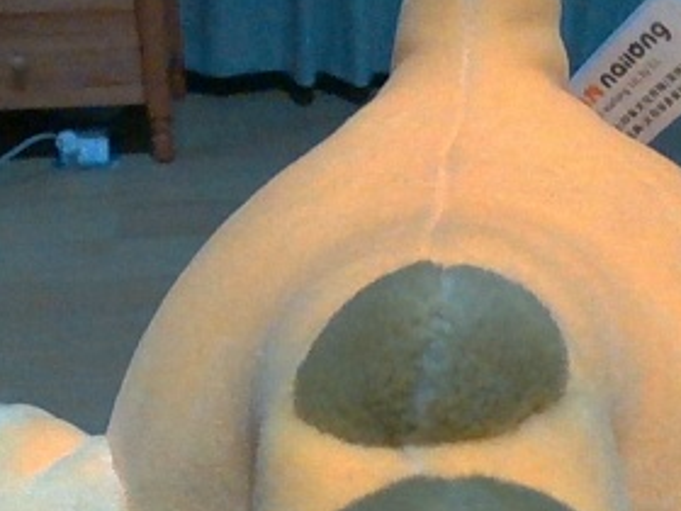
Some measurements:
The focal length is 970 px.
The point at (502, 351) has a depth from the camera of 68 mm.
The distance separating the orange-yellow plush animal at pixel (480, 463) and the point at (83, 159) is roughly 1575 mm.
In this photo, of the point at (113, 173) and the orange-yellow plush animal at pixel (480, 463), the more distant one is the point at (113, 173).
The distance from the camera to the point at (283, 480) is 69 mm.
